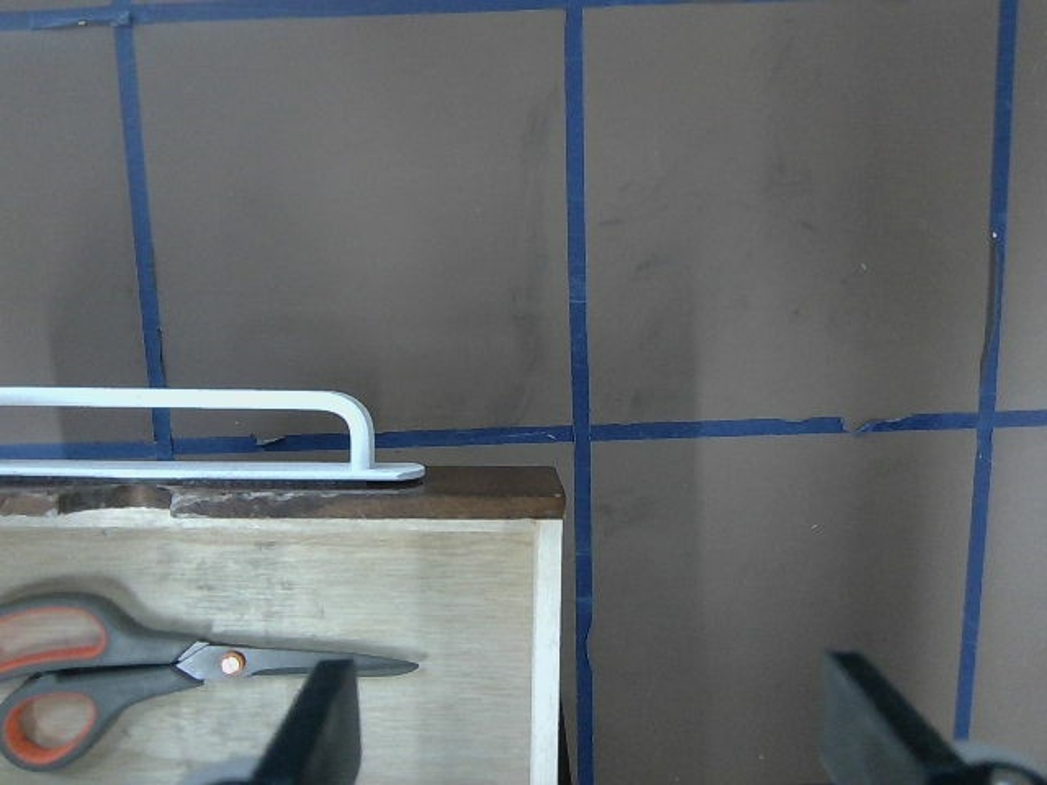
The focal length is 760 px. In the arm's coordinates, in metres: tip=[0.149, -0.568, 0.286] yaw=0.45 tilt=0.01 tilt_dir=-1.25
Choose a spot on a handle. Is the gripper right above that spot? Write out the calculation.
Handle: at (362, 466)
Where the gripper would land: (561, 520)
Gap right in the picture ≈ -0.077 m
Gap up in the picture ≈ 0.017 m
Picture right, in the arm's axes = (cos(yaw), sin(yaw)) = (cos(0.45), sin(0.45)) = (0.900, 0.435)
Picture up, in the arm's axes = (-sin(yaw), cos(yaw)) = (-0.435, 0.900)
Move = gap right × picture right + gap up × picture up = -0.077 × (0.900, 0.435) + 0.017 × (-0.435, 0.900) = (-0.077, -0.018) m
New position = tip + move = (0.149, -0.568) + (-0.077, -0.018) = (0.072, -0.586) m
Distance to move = √((-0.077)² + (-0.018)²) = 0.079 m
Lined up (within 0.02 m)? 0.079 ≥ 0.02, so no
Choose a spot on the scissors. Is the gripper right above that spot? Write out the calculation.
Scissors: at (89, 658)
Where the gripper would land: (561, 520)
Gap right in the picture ≈ -0.205 m
Gap up in the picture ≈ -0.071 m
Picture right, in the arm's axes = (cos(yaw), sin(yaw)) = (cos(0.45), sin(0.45)) = (0.900, 0.435)
Picture up, in the arm's axes = (-sin(yaw), cos(yaw)) = (-0.435, 0.900)
Move = gap right × picture right + gap up × picture up = -0.205 × (0.900, 0.435) + (-0.071) × (-0.435, 0.900) = (-0.154, -0.153) m
New position = tip + move = (0.149, -0.568) + (-0.154, -0.153) = (-0.005, -0.721) m
Distance to move = √((-0.154)² + (-0.153)²) = 0.217 m
Lined up (within 0.02 m)? 0.217 ≥ 0.02, so no
